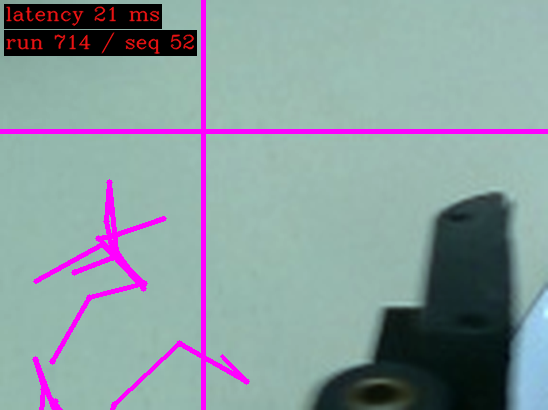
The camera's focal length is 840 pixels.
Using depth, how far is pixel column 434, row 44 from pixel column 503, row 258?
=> 14.2 centimeters.
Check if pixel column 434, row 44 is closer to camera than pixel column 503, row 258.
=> No.
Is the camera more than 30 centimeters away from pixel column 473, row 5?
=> No.
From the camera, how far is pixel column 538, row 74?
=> 20.2 centimeters.
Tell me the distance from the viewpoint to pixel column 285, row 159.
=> 20.3 centimeters.
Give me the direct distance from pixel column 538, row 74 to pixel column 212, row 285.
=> 9.5 centimeters.
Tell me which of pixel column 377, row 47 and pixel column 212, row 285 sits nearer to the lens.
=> Pixel column 212, row 285.
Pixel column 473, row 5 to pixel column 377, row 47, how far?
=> 3.0 centimeters.
